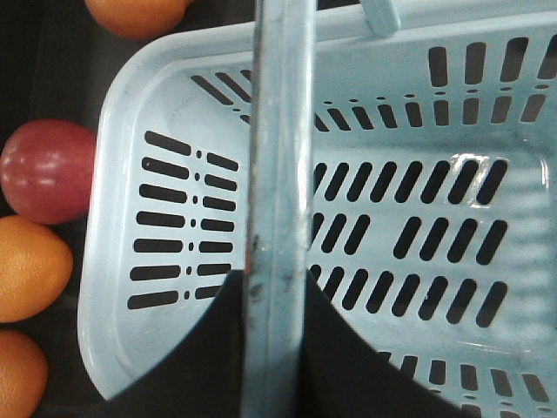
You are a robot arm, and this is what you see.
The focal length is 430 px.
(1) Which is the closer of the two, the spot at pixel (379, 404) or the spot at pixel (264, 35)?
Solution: the spot at pixel (379, 404)
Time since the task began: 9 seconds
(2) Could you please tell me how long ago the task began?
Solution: The task began 9 seconds ago.
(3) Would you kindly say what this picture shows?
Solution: It shows a close view from above of a slotted, pale blue basket, with round orange and red fruit-like objects next to it.
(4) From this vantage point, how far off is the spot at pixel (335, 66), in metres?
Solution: 0.221 meters
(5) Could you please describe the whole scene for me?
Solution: An empty, pale blue basket with rows of slots sits on a dark surface, and a blurry pale bar crosses in front of it. Several round orange and red objects that look like fruit lie along the left side and at the top left. Dark, blurry shapes that seem to be part of the gripper are at the bottom.
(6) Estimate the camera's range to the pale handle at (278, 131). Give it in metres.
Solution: 0.085 meters
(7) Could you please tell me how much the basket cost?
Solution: Sorry, the photo can't show that.
